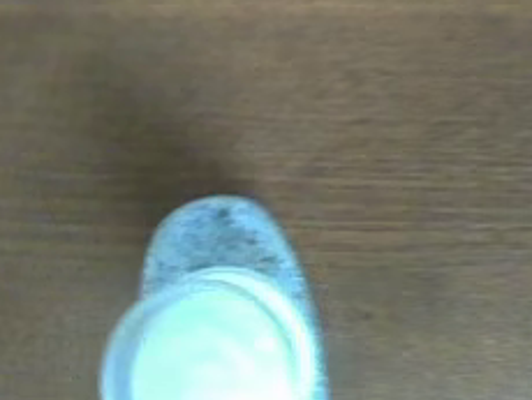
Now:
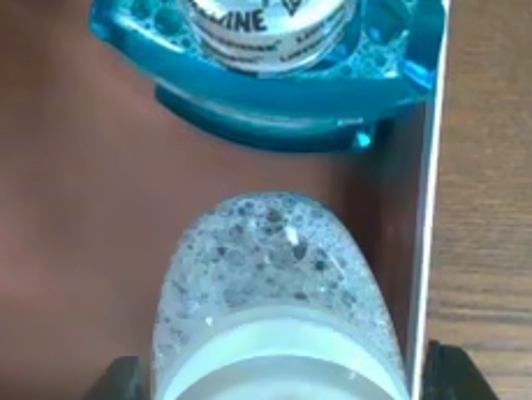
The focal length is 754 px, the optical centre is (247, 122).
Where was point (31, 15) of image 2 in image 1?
out of view
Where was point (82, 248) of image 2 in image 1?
out of view
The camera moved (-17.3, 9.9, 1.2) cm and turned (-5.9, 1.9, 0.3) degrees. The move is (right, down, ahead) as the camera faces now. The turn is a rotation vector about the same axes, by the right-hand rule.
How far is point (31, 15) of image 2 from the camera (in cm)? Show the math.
In image 1: out of view, so can't triangulate
Depth by eye ≈ 29.3 cm
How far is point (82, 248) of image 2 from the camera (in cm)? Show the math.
In image 1: out of view, so can't triangulate
Depth by eye ≈ 28.4 cm
